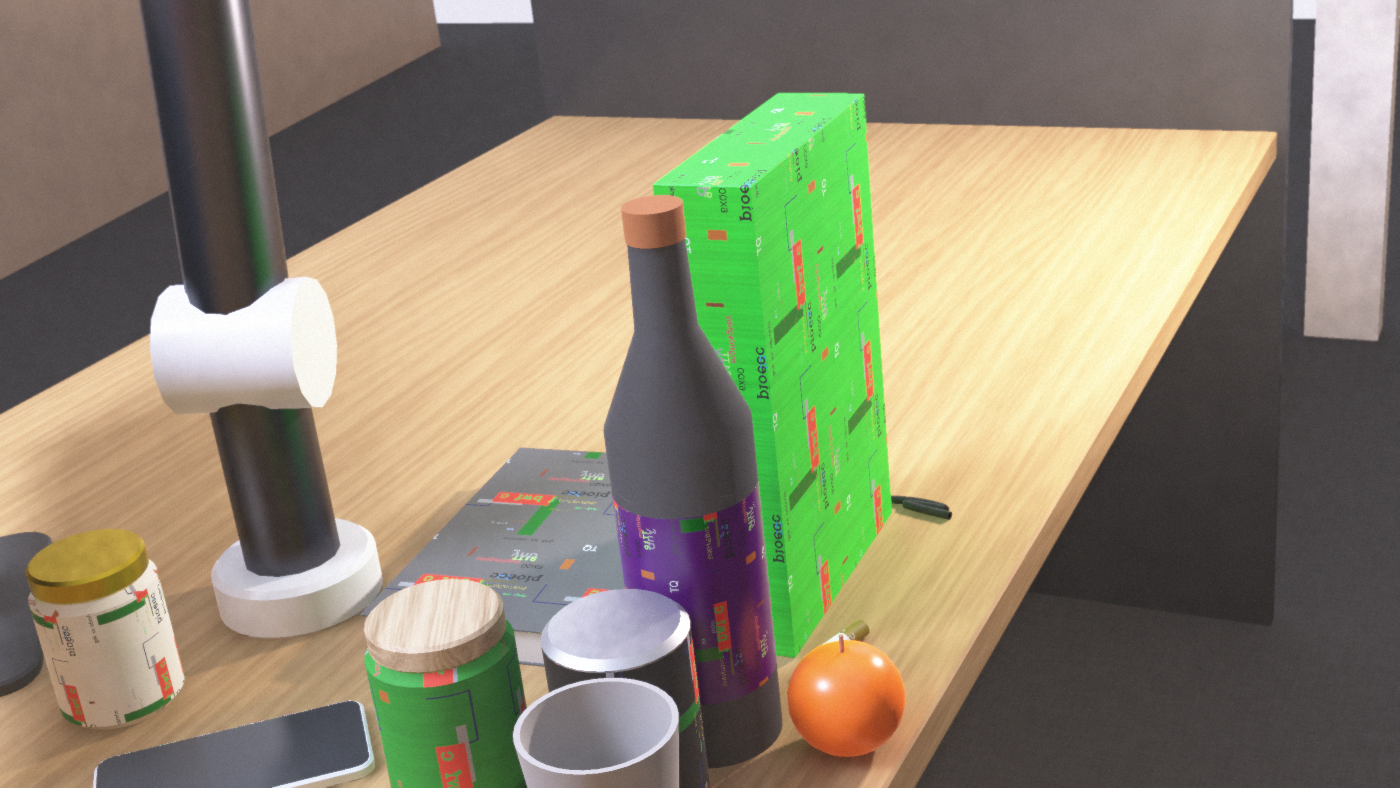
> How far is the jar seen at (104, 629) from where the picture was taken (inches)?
Around 38.9 inches.
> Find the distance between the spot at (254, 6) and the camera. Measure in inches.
Around 191.0 inches.
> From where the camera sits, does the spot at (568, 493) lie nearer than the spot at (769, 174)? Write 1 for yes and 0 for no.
0
